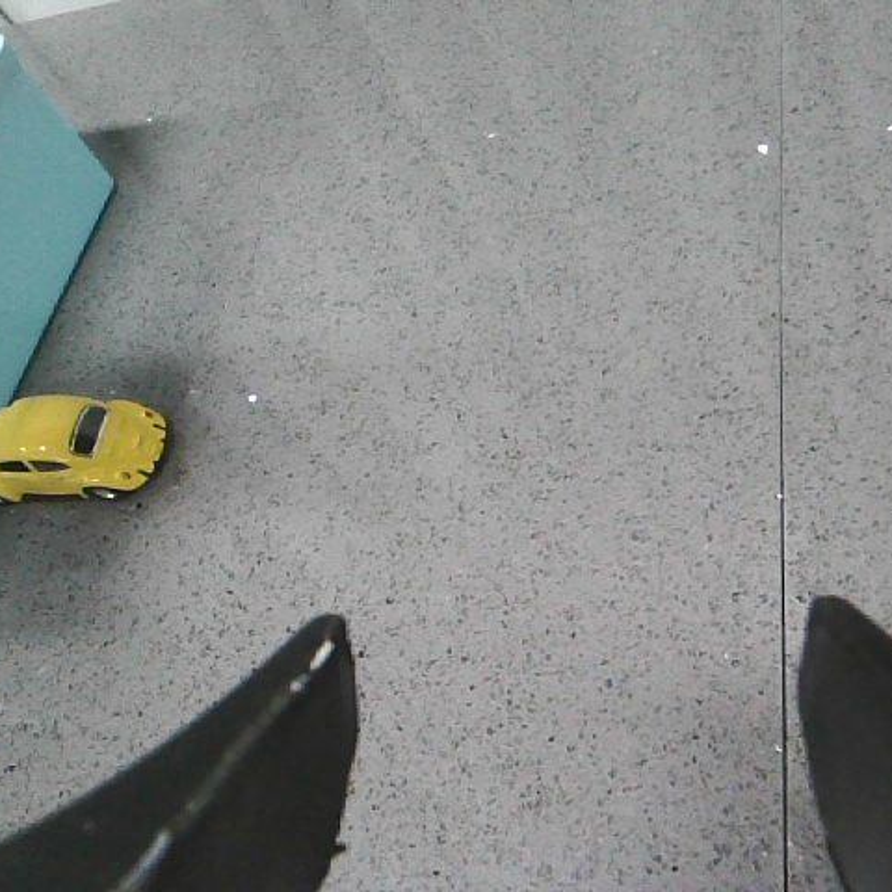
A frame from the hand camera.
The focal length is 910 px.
The yellow beetle sits on which side of the fingers, left or right? Tell me briefly. -> Hmm, left.
Does the TCP fall short of the yellow beetle after 20 inches along its heading? True or false? -> False
